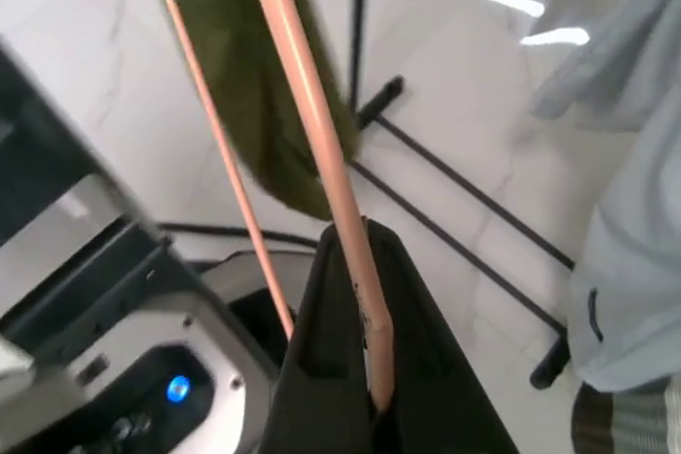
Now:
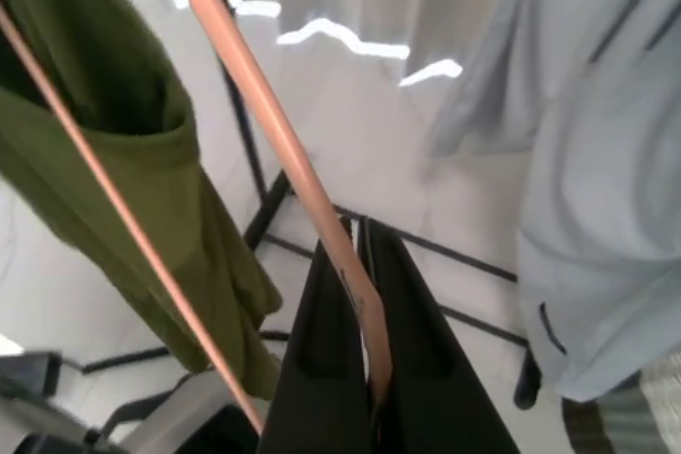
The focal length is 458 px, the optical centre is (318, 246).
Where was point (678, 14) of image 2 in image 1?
out of view
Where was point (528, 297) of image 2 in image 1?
[583, 281]
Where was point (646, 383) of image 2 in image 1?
[672, 391]
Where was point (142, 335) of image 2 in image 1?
[208, 207]
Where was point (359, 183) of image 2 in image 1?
[448, 130]
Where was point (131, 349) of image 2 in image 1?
[194, 219]
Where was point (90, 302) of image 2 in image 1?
[169, 169]
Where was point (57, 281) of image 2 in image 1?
[145, 142]
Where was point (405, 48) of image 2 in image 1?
[539, 6]
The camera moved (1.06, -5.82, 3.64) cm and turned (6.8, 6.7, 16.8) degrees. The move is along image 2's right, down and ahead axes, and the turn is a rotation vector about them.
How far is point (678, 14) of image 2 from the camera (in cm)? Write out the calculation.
Match in image 1: out of view, so can't triangulate
Estimated depth: about 38.7 cm
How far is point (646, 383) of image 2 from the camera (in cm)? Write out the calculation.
Match in image 1: (672, 391)
Lens distortion: small
With the camera's turn undone = (672, 391) rotated by (-6.8, -6.7, -16.8) degrees = (635, 340)
Shift in y = 340 - 383 = -43 px
Pixels from centre = 340 - 246 = 94 px
Depth = (focal length * move down - pixels from centre * move ahead) / shift = (458 * (-5.82) - 94 * 3.64) / (-43) = (-2665.56 - 342.16) / (-43) = -3007.72 / (-43) = 69.9 cm
